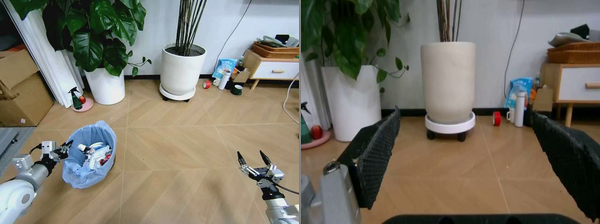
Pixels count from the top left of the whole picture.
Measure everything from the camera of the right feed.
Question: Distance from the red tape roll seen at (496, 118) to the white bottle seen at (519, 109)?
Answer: That's roughly 19.6 cm.

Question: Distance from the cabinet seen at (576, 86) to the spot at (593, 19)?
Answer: That's roughly 61.3 cm.

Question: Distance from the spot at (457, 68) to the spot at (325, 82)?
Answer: That's roughly 94.5 cm.

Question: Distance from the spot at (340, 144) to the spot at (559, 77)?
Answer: That's roughly 170.2 cm.

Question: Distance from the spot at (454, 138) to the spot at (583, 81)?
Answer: That's roughly 104.8 cm.

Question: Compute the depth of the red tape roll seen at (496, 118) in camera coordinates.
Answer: 128.6 cm or so.

